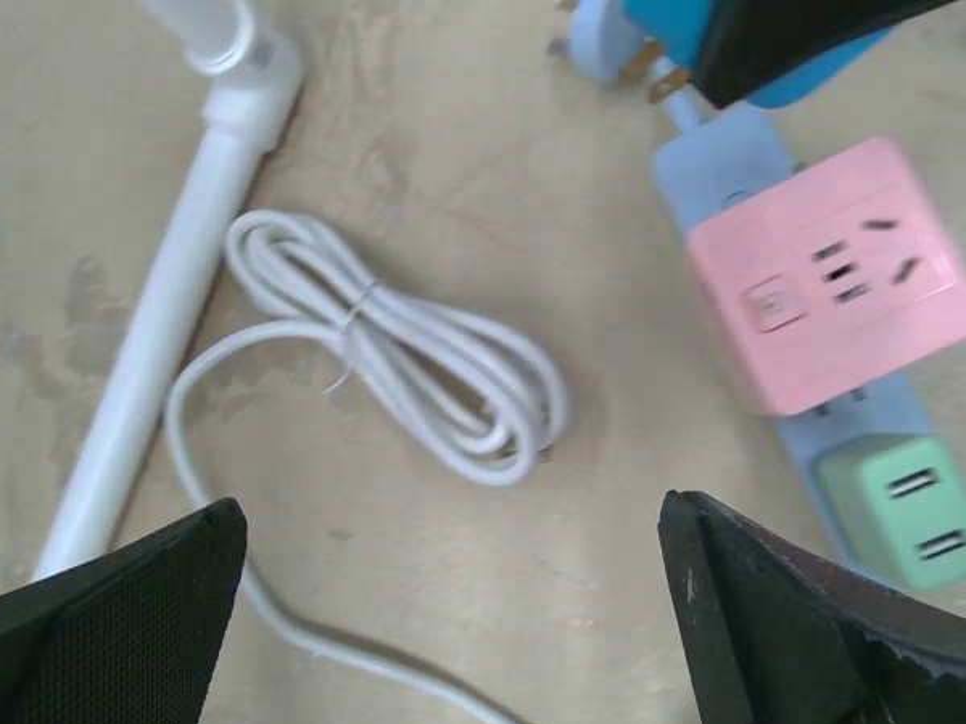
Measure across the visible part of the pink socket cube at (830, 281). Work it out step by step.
Physical size ≈ 5.8 cm
Endpoints: (783, 182), (875, 377)
Apparent size = √((875 − 783)² + (377 − 182)²) = 216 px
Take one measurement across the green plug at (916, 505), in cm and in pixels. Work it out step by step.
Physical size ≈ 3.7 cm
Endpoints: (847, 539), (965, 482)
Apparent size = √((965 − 847)² + (539 − 482)²) = 131 px
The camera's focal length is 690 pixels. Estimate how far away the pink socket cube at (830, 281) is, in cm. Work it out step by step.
Distance = focal length × physical size / apparent size = 690 × 5.8 / 216 = 18.5 cm
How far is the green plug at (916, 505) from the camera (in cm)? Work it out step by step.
Distance = focal length × physical size / apparent size = 690 × 3.7 / 131 = 19.5 cm
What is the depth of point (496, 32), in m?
0.300
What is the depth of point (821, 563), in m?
0.101
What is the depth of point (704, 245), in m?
0.192
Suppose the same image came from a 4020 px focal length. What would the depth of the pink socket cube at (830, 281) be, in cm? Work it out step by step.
Distance = focal length × physical size / apparent size = 4020 × 5.8 / 216 = 107.9 cm
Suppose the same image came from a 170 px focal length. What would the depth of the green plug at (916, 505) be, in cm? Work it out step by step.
Distance = focal length × physical size / apparent size = 170 × 3.7 / 131 = 4.8 cm
